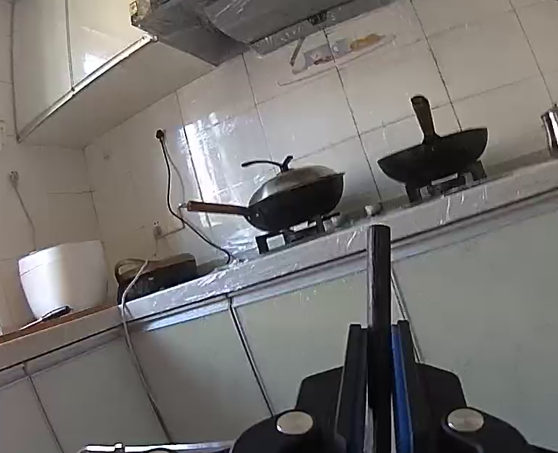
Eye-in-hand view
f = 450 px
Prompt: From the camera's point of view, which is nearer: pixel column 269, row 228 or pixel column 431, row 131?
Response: Pixel column 431, row 131.

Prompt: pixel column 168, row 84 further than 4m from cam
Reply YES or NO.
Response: NO

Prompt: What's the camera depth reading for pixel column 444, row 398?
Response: Somewhere near 0.08m.

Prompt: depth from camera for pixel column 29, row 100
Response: The depth is 1.57m.

